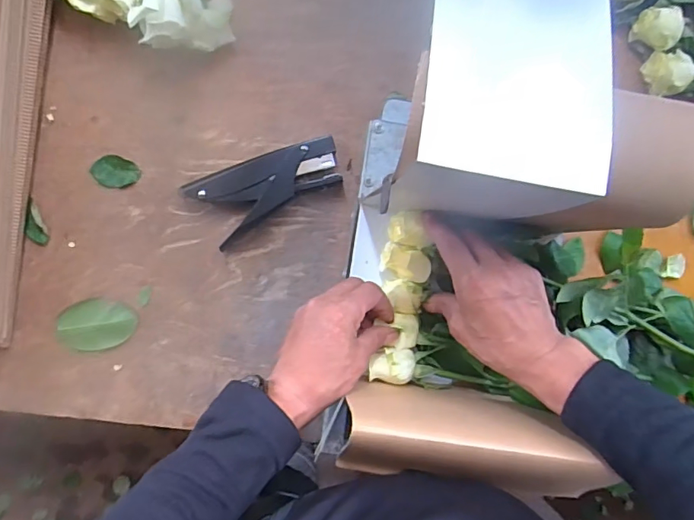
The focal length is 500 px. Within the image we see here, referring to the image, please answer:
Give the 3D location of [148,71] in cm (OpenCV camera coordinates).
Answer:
(-19.9, -18.9, 50.3)

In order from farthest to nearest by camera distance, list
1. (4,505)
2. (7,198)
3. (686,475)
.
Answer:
(4,505) → (7,198) → (686,475)

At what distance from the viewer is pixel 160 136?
0.505 meters

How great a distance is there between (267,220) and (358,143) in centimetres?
12.5

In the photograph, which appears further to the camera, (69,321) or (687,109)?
(69,321)

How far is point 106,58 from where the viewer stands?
0.499 meters

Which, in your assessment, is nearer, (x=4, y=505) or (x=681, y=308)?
(x=681, y=308)

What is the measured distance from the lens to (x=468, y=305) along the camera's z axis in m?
0.415

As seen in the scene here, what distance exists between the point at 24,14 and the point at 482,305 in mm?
487

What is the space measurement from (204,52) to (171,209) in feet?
0.518

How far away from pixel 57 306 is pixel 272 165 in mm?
259

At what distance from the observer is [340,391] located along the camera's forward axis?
408mm

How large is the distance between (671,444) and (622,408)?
34 mm

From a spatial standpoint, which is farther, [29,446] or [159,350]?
[29,446]

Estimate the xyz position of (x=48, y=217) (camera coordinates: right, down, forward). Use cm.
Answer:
(-29.7, -4.3, 49.8)

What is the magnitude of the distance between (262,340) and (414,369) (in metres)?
0.161

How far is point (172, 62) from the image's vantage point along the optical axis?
504mm

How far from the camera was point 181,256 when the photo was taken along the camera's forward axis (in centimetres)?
51.1

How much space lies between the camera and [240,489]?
0.355 meters

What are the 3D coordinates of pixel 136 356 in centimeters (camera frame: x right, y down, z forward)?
(-21.6, 9.9, 51.3)

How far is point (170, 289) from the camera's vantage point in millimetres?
510

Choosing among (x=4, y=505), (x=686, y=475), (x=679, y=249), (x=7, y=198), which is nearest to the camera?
(x=686, y=475)

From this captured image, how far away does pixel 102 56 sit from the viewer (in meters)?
0.498
